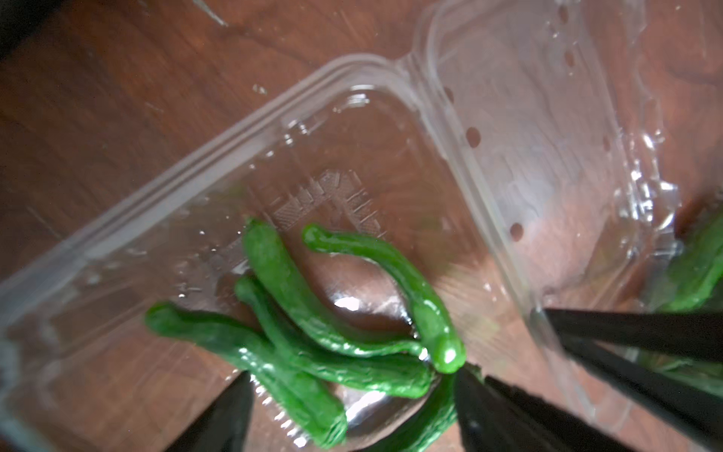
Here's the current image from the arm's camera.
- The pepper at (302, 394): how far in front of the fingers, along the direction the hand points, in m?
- 0.012m
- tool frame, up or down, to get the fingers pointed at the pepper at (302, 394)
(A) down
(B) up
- (A)
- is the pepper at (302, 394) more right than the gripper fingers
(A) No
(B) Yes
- (A)
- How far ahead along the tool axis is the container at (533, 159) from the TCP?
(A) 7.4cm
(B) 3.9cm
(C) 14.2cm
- (A)
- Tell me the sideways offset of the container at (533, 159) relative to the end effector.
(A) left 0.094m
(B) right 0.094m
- (B)
